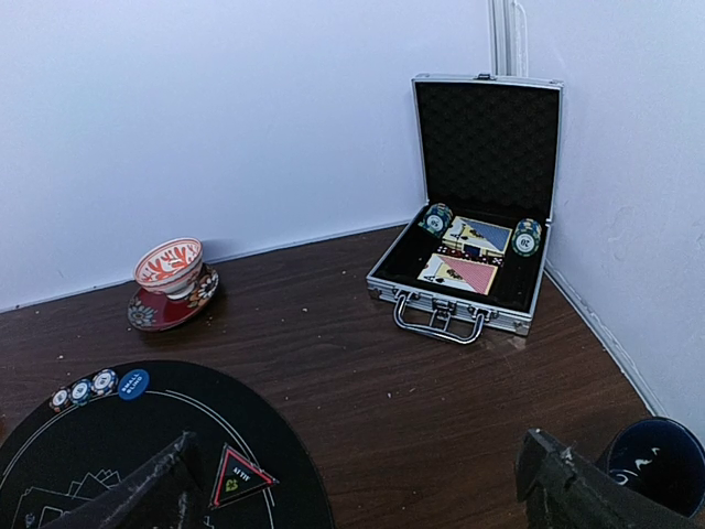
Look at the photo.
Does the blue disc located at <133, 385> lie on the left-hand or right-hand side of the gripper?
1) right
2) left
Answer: 2
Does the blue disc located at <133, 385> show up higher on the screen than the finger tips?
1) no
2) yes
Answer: 2
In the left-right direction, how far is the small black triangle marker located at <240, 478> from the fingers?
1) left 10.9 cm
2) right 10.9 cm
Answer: 1
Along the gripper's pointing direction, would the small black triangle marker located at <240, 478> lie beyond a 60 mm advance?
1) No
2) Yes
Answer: 2
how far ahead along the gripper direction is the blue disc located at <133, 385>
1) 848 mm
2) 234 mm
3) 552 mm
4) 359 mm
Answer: 2
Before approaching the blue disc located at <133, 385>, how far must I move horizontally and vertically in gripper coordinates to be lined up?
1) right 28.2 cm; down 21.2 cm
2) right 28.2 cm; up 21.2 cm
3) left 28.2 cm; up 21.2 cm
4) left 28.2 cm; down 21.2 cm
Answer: 4
